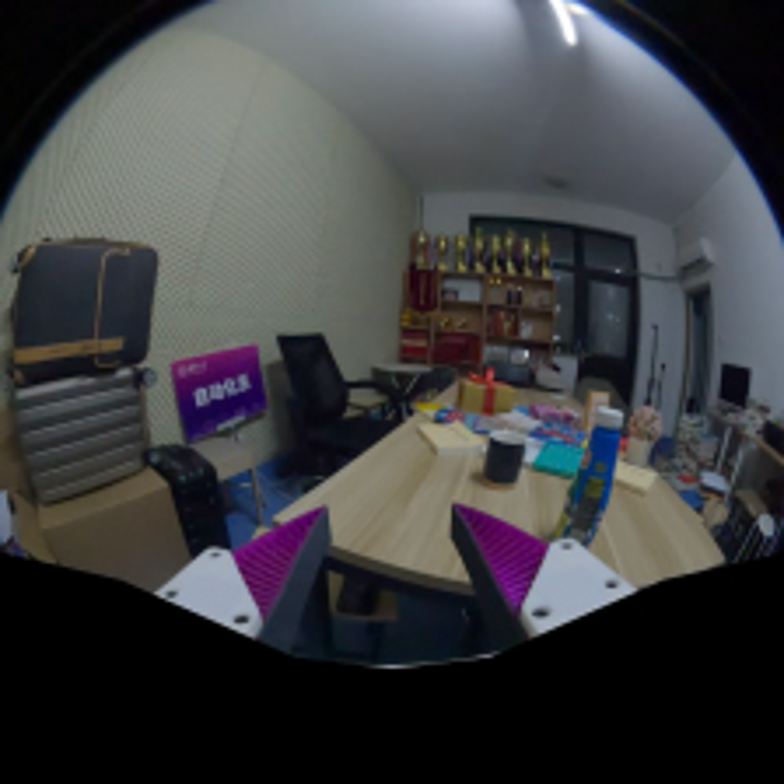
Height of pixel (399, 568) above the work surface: 0.0 cm
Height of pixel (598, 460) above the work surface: 15.8 cm
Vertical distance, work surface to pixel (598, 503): 10.0 cm
